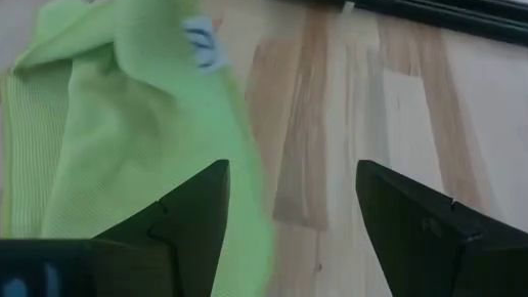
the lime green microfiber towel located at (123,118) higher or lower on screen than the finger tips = higher
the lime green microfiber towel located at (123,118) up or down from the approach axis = down
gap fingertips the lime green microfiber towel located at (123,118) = 17.5 cm
